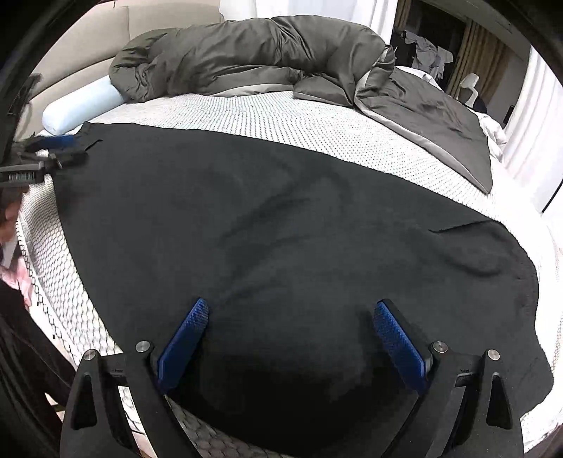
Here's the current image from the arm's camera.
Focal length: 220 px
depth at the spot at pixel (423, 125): 46.8 centimetres
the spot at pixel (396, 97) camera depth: 56.4 centimetres
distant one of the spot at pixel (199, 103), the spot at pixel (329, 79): the spot at pixel (329, 79)
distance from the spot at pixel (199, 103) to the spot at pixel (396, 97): 63.9 centimetres
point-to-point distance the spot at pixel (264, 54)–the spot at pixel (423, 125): 59.1 centimetres
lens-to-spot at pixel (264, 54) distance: 56.7 centimetres
